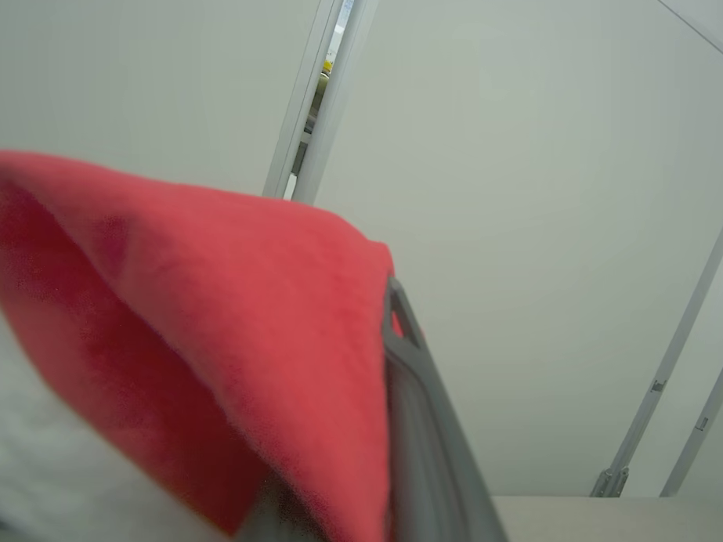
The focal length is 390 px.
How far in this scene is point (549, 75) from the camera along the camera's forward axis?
0.668m

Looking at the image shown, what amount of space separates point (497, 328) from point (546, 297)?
132 millimetres

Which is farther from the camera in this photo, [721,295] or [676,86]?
[721,295]

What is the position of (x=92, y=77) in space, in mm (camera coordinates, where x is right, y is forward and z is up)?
(-341, 483, 246)

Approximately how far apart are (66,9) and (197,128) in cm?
19.5

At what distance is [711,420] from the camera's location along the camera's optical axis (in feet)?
2.846

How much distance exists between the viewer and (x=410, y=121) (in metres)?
0.623

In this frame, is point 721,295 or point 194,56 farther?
point 721,295

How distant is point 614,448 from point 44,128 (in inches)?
56.37

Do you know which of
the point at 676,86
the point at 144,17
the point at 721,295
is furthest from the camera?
the point at 721,295

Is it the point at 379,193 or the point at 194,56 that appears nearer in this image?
the point at 194,56

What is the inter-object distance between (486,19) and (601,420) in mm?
1000

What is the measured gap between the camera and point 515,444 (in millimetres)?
911

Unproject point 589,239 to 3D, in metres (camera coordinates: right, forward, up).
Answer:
(0.493, 0.803, 0.069)

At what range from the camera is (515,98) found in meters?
0.663

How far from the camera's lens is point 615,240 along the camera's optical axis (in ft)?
2.709

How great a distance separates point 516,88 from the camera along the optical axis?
65.7cm

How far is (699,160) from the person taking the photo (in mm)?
836

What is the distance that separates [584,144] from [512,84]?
209 mm

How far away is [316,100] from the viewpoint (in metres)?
0.578

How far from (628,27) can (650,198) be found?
1.188 feet

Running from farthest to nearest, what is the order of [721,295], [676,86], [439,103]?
1. [721,295]
2. [676,86]
3. [439,103]

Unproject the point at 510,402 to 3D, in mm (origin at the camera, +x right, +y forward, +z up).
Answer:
(342, 866, -302)
